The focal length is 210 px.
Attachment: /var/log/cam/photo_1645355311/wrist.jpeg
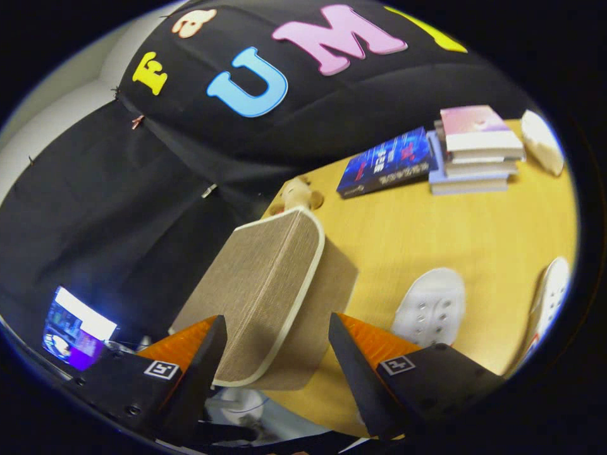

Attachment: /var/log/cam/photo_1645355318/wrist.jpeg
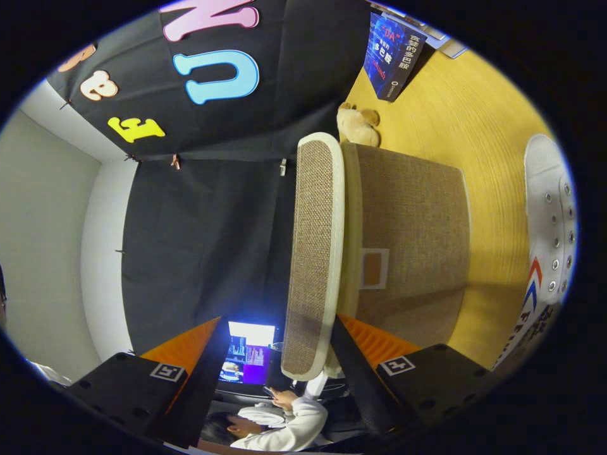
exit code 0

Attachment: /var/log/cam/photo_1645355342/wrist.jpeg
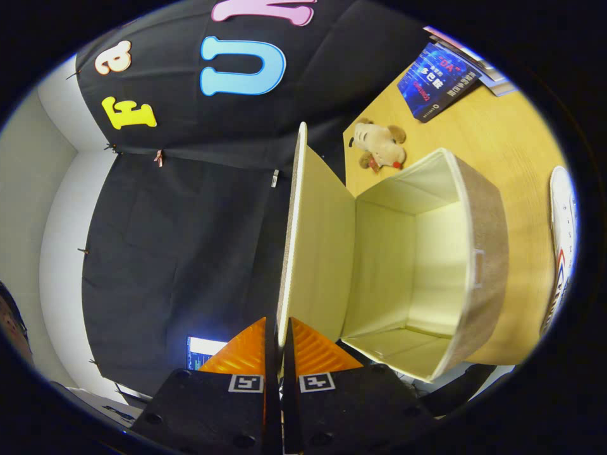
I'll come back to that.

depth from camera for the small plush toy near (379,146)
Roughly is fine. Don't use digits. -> nineteen inches
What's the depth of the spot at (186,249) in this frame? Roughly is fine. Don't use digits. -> thirty-seven inches
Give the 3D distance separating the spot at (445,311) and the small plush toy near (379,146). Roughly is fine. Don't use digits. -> eighteen inches
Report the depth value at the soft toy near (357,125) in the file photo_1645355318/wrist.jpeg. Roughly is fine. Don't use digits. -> eighteen inches
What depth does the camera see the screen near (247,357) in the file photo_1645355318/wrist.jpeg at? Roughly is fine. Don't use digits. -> thirty-seven inches
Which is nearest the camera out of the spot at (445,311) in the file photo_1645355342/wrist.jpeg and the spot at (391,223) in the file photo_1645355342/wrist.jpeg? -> the spot at (445,311) in the file photo_1645355342/wrist.jpeg
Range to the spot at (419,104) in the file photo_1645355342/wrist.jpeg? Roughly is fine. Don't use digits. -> thirteen inches
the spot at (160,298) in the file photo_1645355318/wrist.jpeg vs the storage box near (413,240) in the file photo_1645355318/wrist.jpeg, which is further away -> the spot at (160,298) in the file photo_1645355318/wrist.jpeg
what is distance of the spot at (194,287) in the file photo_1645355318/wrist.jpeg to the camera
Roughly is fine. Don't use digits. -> forty-one inches
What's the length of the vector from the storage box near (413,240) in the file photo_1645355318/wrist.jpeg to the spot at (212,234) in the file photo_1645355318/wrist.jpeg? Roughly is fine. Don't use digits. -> forty-five inches
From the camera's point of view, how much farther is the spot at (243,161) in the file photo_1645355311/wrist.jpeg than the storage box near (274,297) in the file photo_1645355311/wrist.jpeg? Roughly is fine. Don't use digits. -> thirty-three inches
